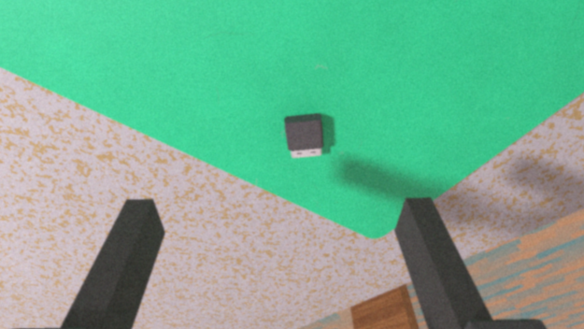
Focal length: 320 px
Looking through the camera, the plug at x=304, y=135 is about twenty centimetres away.
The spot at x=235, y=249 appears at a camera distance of twenty-nine centimetres.
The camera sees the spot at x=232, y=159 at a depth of twenty-two centimetres.
